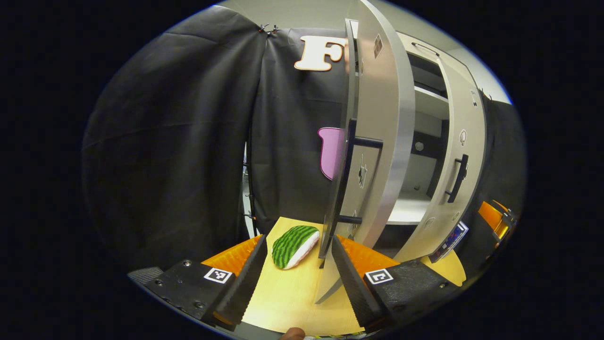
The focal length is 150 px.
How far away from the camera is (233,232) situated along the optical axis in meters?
0.659

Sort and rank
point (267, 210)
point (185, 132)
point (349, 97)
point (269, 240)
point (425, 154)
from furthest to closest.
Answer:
point (267, 210)
point (269, 240)
point (425, 154)
point (185, 132)
point (349, 97)

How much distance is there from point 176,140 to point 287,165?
0.501m

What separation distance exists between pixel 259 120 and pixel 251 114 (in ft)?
0.161

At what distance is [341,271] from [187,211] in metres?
0.530

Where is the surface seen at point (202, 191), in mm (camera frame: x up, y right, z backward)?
(-77, -354, -449)

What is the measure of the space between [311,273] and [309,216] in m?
0.390

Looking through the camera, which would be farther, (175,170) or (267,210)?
(267,210)

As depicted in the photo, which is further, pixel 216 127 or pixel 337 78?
pixel 337 78

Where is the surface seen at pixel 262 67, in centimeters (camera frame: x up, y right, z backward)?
(55.7, -18.5, -52.3)

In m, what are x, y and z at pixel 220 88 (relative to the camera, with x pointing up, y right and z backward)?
(0.329, -0.281, -0.386)

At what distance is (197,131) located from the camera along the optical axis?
14.80 inches

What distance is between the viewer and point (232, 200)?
615 mm

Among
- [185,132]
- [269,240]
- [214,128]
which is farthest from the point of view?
[269,240]

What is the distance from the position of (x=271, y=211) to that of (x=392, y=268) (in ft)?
2.587

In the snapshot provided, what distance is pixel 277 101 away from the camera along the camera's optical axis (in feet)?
2.024

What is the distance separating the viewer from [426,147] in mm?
509

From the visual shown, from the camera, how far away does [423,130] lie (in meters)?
0.493

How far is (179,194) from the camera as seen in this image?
1.192ft

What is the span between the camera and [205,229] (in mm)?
480

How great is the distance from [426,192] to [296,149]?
71.1cm

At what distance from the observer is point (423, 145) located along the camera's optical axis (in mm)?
514

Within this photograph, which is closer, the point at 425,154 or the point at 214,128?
the point at 214,128
